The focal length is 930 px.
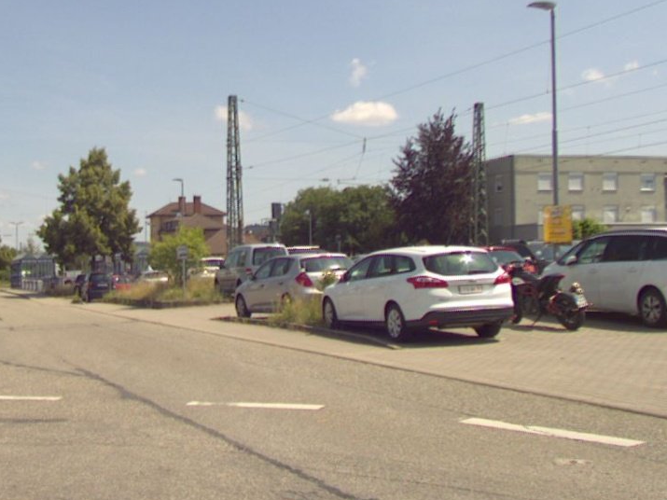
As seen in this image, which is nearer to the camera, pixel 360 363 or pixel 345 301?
pixel 360 363

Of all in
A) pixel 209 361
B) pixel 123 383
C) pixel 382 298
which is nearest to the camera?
pixel 123 383

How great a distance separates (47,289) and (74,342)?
148 ft

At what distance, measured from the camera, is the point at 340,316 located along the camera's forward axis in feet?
56.7

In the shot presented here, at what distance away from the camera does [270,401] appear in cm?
1009

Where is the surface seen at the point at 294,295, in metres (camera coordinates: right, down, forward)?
(-0.84, 0.89, 19.33)

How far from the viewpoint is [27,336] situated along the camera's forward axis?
69.8ft

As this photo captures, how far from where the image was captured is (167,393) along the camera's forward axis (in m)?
11.0

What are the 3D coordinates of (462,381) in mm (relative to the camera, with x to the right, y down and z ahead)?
(1402, 1448, 11140)

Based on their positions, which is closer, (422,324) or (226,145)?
(422,324)

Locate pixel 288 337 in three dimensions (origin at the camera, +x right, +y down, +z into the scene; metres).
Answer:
(-0.86, 1.59, 17.70)

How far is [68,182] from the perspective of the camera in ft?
197

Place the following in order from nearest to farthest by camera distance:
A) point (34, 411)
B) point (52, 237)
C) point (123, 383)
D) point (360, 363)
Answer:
point (34, 411), point (123, 383), point (360, 363), point (52, 237)

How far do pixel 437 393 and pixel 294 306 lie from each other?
8.97 meters

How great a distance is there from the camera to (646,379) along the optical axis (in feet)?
36.6

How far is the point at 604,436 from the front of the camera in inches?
319

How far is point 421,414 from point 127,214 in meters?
56.4

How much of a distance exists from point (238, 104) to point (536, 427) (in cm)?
4706

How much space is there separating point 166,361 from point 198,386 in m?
3.41

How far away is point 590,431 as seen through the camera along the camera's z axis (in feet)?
26.7

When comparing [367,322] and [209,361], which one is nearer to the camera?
[209,361]

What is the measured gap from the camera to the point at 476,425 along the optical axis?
27.7ft

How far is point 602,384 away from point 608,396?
728mm
